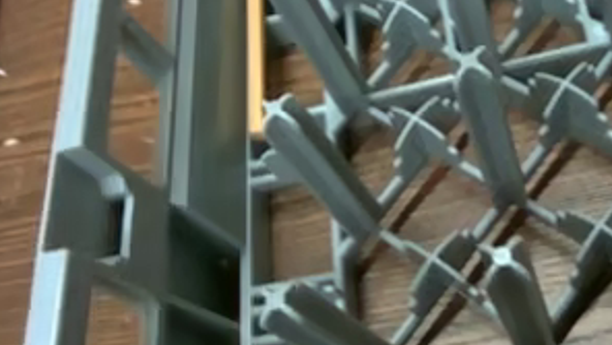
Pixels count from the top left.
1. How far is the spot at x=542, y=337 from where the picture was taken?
18 centimetres.
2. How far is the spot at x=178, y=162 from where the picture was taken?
23 centimetres.
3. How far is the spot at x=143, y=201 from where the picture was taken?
21 centimetres.
